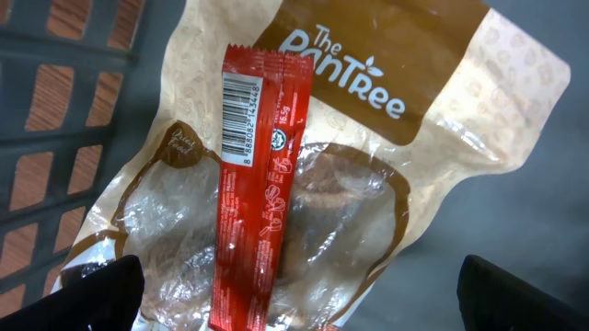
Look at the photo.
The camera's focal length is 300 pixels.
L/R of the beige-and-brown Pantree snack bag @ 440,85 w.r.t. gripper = right
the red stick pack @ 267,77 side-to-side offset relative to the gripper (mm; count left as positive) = 9
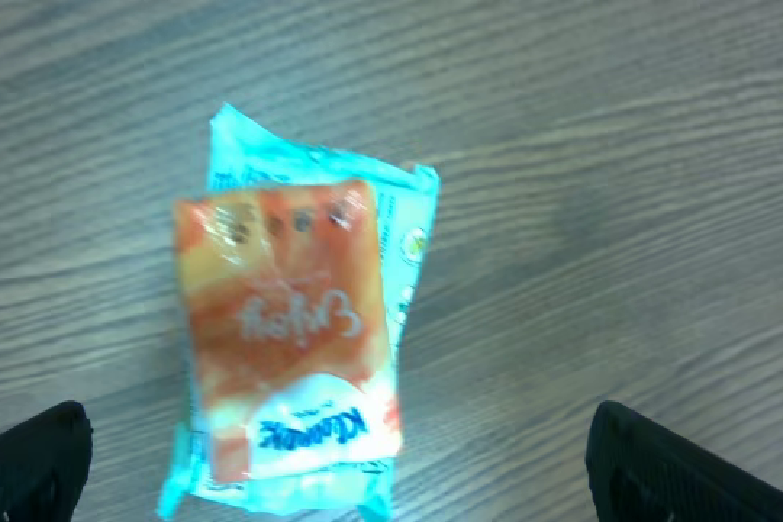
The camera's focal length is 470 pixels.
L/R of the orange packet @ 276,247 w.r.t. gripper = left
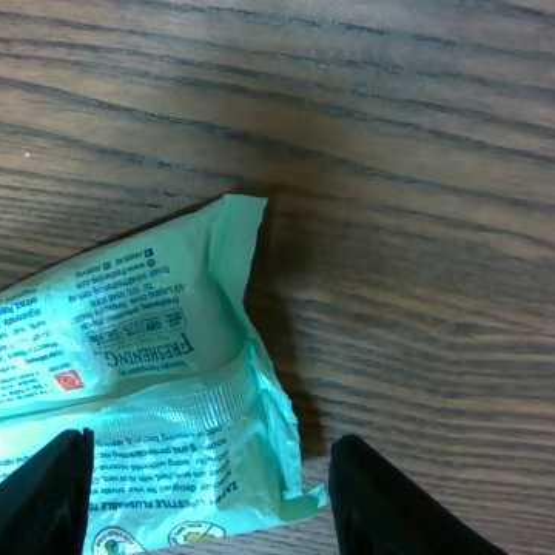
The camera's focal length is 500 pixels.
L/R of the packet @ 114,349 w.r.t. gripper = left
